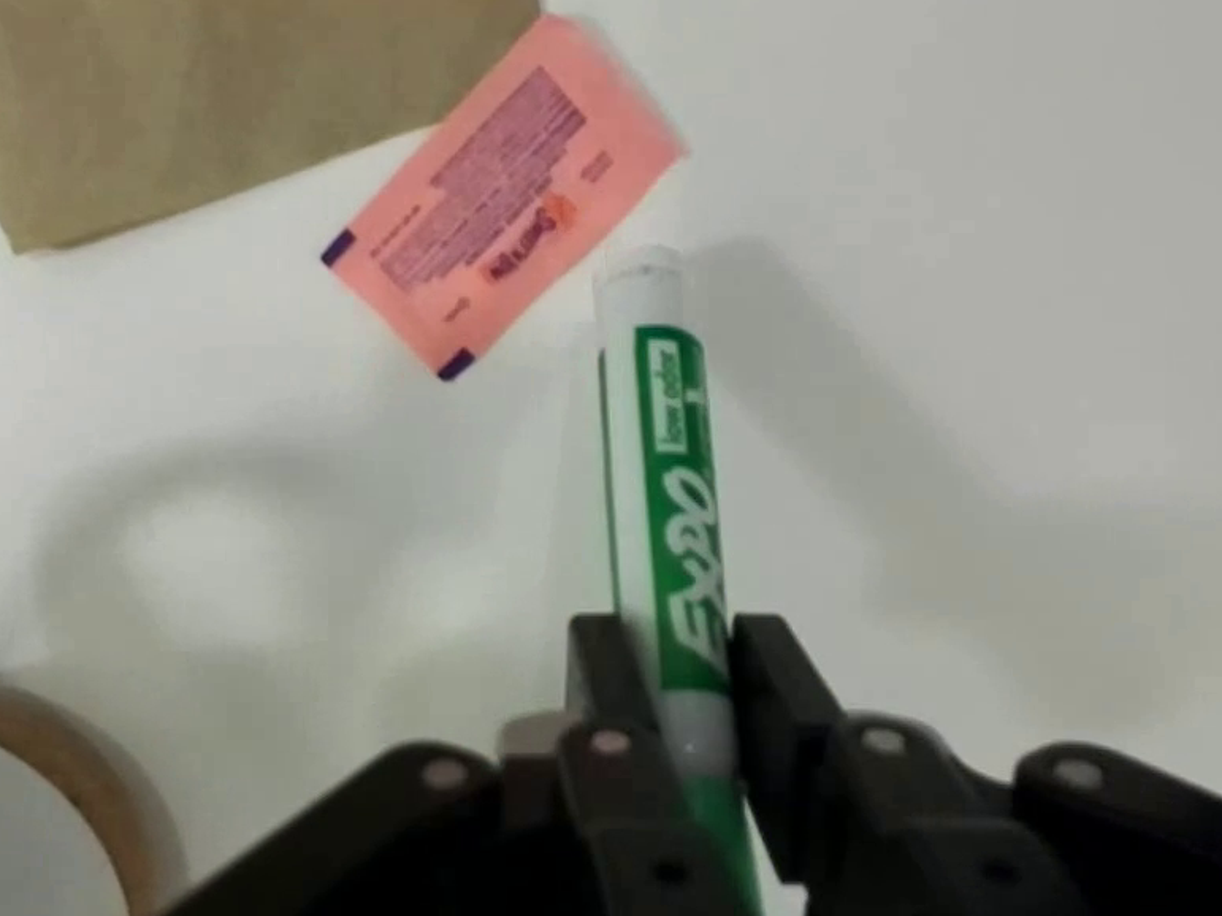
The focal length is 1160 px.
Query: To pick up the pink packet, how wide is it across (mm)? No need to be exact.
Result: 35
Query: Can u tell how long the pink packet is
(in mm) No need to be exact.
Result: 61
Query: Say how far the brown napkin located at x=148, y=97 is from the green marker located at x=669, y=604. (in mm) No need to be exact.
Result: 135
Query: Estimate the distance between the camera and the pink packet. (in mm) No need to be exact.
Result: 212
